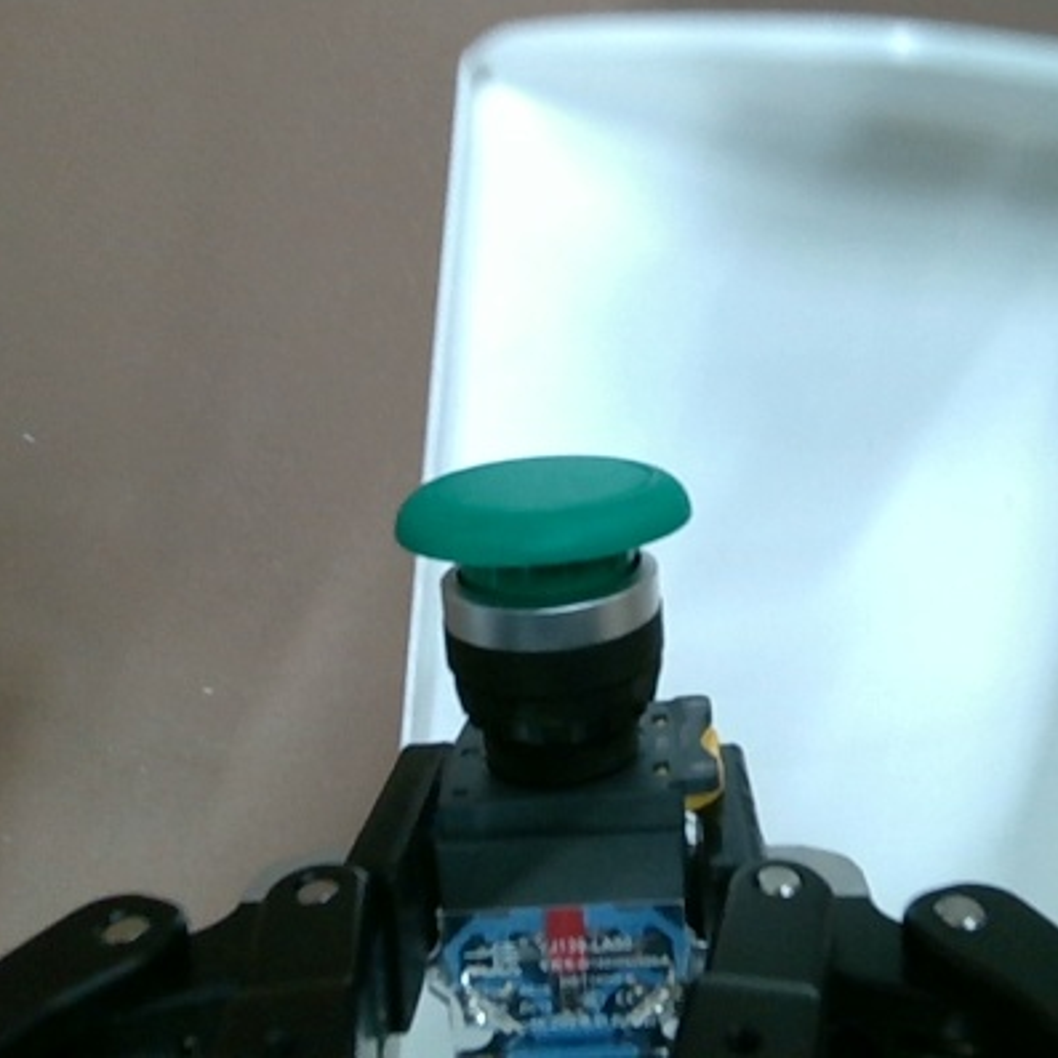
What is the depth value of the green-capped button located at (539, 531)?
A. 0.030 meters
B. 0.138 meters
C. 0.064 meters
B
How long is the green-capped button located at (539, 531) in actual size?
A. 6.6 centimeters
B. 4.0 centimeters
B
